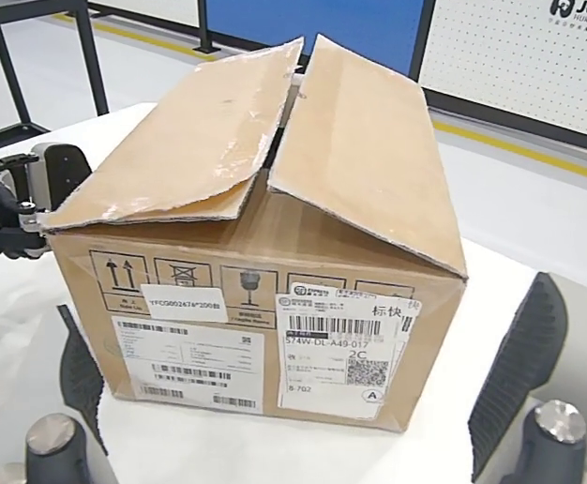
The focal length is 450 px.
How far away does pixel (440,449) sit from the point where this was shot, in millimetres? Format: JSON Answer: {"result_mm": 340}
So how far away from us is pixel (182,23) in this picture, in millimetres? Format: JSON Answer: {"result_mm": 3016}
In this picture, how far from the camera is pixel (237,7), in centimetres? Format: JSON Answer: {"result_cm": 277}
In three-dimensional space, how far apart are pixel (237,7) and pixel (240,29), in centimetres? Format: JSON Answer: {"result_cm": 13}
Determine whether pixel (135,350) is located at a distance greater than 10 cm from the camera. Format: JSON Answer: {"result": true}
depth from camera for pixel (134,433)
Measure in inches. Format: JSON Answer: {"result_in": 13}
